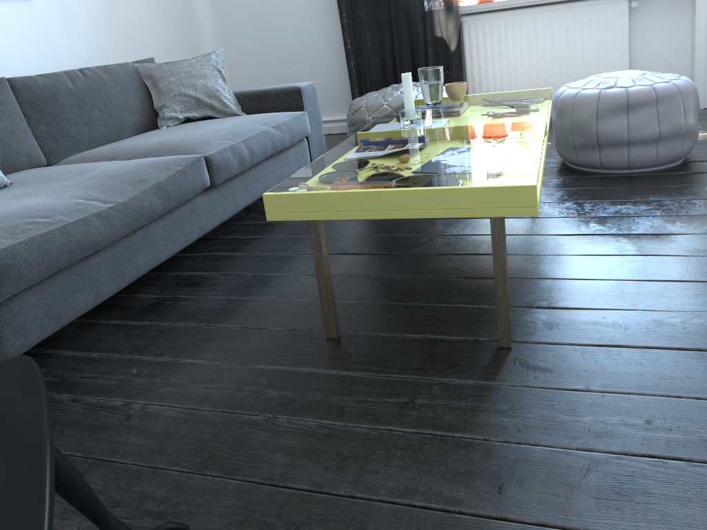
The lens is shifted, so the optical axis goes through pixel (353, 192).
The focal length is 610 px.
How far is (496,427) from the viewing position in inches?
44.1

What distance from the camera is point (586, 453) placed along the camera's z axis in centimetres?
103

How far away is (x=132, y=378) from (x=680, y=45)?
361cm

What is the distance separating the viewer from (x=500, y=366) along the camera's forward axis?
4.29 ft

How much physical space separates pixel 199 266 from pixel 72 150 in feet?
2.88

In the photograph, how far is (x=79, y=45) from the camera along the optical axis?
3197mm

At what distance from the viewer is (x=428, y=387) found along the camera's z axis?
1.27m

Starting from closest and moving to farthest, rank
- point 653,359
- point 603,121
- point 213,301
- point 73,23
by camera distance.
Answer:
point 653,359
point 213,301
point 603,121
point 73,23

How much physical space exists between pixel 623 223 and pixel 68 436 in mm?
1714

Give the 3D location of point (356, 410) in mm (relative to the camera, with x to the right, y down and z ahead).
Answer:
(6, 438, 1224)

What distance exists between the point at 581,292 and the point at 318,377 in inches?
28.6

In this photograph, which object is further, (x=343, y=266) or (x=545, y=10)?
(x=545, y=10)

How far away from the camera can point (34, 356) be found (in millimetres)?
1635

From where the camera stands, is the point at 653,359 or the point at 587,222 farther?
the point at 587,222

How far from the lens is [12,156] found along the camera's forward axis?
228 cm

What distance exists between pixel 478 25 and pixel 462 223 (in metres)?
2.12

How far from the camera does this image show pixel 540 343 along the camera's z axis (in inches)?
54.2

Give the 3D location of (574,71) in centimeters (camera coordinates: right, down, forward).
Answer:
(139, -76, 383)

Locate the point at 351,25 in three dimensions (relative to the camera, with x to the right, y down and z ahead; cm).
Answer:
(-2, -111, 404)

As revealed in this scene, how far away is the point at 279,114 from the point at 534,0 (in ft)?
6.10

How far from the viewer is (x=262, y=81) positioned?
451cm

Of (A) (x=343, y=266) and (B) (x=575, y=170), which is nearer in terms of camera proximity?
(A) (x=343, y=266)

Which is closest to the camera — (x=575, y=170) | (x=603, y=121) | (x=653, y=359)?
(x=653, y=359)
